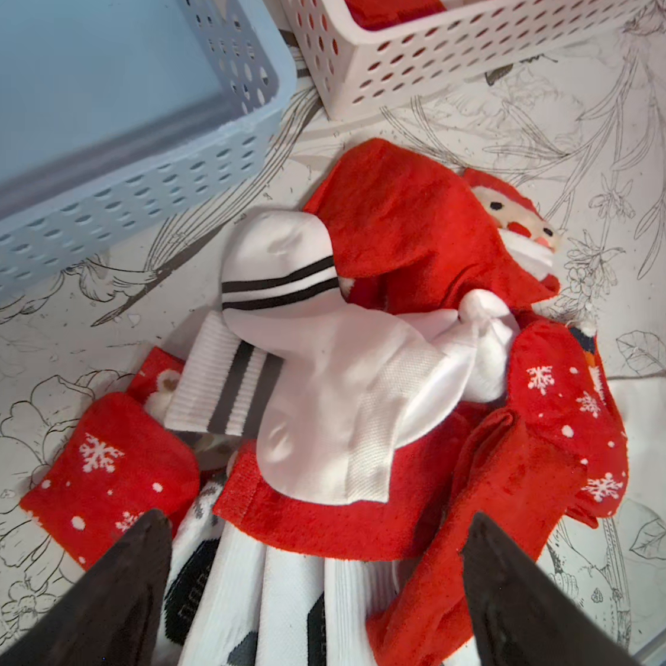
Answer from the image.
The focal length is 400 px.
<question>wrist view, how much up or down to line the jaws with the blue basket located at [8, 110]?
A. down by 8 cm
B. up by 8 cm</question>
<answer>B.</answer>
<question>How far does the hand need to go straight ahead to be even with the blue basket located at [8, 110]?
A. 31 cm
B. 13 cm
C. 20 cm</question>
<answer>C.</answer>
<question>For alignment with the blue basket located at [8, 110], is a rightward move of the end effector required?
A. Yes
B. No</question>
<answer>B.</answer>
